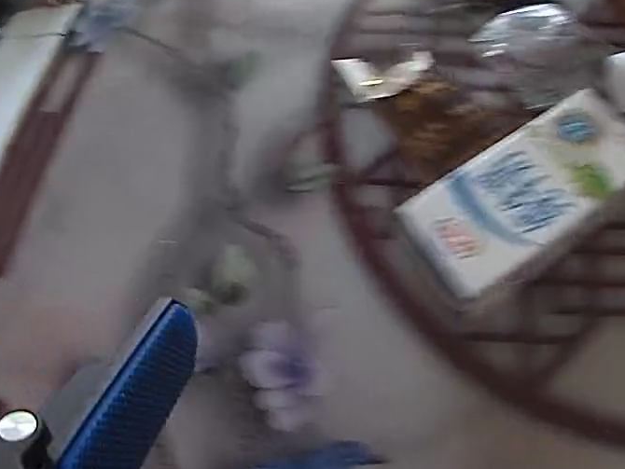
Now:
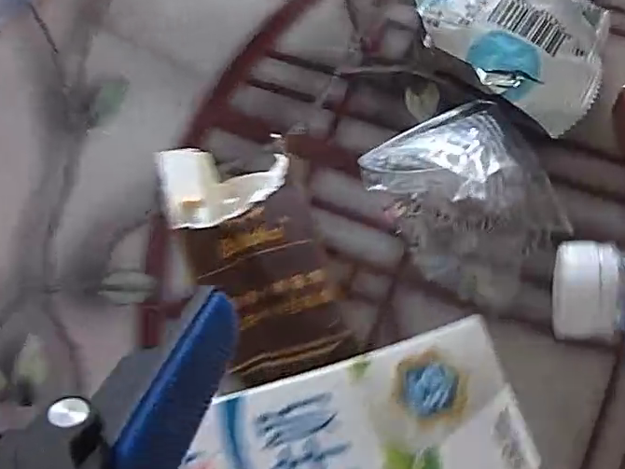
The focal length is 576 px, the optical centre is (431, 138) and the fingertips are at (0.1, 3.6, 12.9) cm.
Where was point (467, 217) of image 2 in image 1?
[548, 61]
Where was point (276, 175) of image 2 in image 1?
[424, 57]
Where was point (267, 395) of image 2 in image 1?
[480, 162]
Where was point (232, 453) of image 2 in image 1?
[469, 208]
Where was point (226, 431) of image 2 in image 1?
[459, 197]
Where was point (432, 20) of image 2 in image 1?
out of view
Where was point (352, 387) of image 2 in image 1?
[531, 140]
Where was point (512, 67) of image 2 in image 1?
out of view
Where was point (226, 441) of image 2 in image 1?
[461, 204]
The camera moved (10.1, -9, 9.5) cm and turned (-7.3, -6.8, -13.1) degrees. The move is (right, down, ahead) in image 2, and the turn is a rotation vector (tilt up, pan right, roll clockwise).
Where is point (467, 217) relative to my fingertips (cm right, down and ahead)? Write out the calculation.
Same point in image 1: (548, 61)
Lens distortion: small
Corrected for the turn = (548, 61) rotated by (7.3, 6.8, 13.1) degrees = (649, 20)
Parallax in y = 20 - 217 = -197 px
Pixels from centre = 20 - 138 = -118 px
Depth = (focal length * move down - pixels from centre * move ahead) / parallax = (576 * (-9) - (-118) * 9.5) / (-197) = (-5184 - (-1121)) / (-197) = -4063 / (-197) = 20.6 cm
Right of the camera = (x - centre x) * depth / focal length = (467 - 431) * 20.6 / 576 = 1.3 cm
Down from the camera = (y - centre y) * depth / focal length = (217 - 138) * 20.6 / 576 = 2.8 cm
From the fingertips = (right, down, depth) - fingertips = (1.3, 2.8, 20.6) - (0.1, 3.6, 12.9) = (1.2, -0.8, 7.7) cm
Between the fingers? no
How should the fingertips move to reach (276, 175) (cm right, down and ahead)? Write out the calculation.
Same point in image 1: (424, 57)
Lens distortion: small
Corrected for the turn = (424, 57) rotated by (7.3, 6.8, 13.1) degrees = (521, -11)
Parallax in x = 521 - 276 = 245 px
Pixels from centre = 521 - 431 = 90 px
Depth = (focal length * move right - pixels from centre * move ahead) / parallax = (576 * 10.1 - 90 * 9.5) / 245 = (5817.6 - 855) / 245 = 4962.6 / 245 = 20.3 cm
Right of the camera ≈ -5.6 cm
Down from the camera ≈ 1.3 cm
From the fingertips = (right, down, depth) - fingertips = (-5.6, 1.3, 20.3) - (0.1, 3.6, 12.9) = (-5.7, -2.3, 7.4) cm
Between the fingers? no
